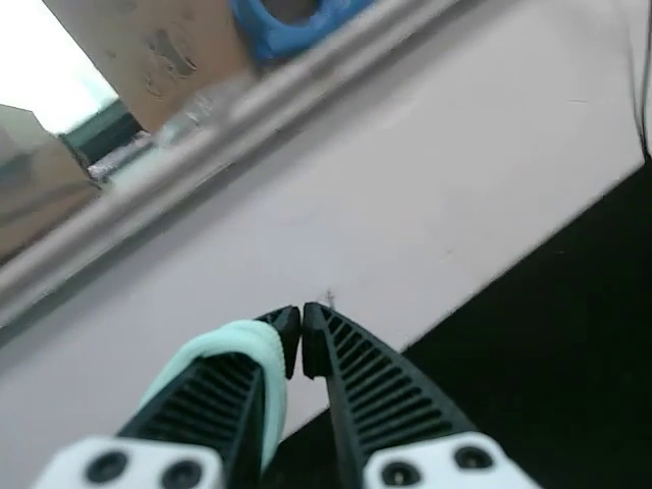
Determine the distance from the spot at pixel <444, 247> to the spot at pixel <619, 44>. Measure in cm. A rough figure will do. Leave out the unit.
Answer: 30
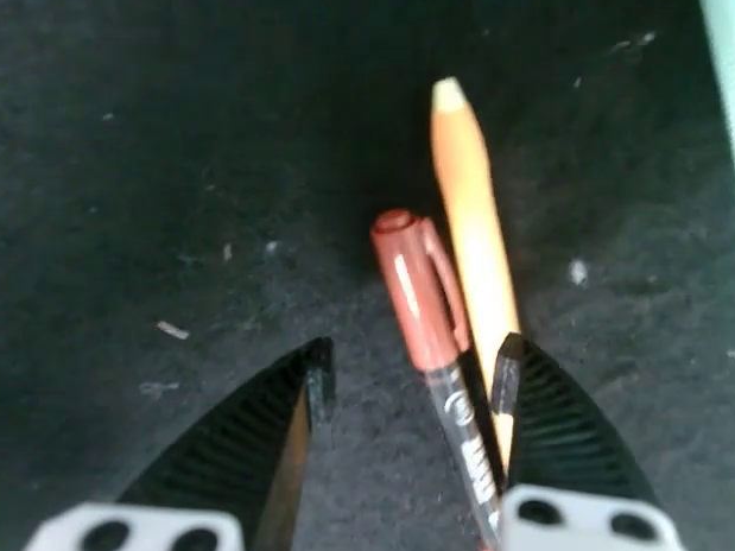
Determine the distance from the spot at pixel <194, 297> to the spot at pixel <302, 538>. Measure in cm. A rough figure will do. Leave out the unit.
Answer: 10
